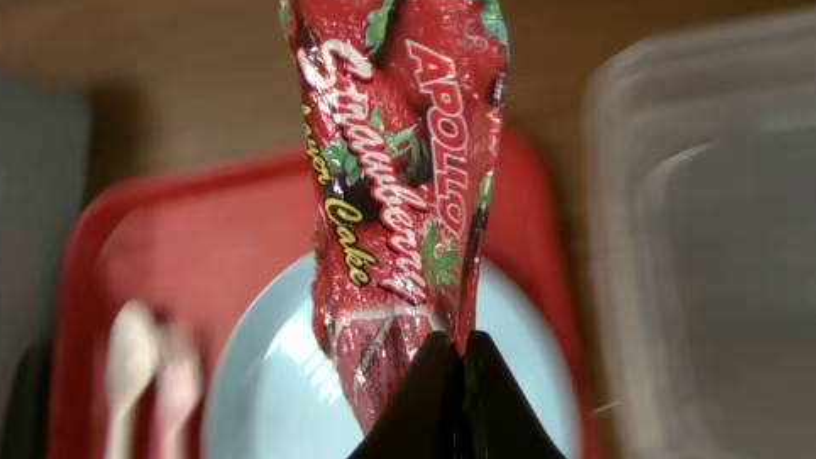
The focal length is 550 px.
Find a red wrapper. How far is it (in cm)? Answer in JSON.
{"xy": [391, 22], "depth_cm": 9.3}
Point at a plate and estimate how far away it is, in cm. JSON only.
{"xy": [280, 415], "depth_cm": 28.7}
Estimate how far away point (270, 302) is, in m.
0.291
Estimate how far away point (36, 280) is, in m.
0.320
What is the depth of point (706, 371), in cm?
24.8
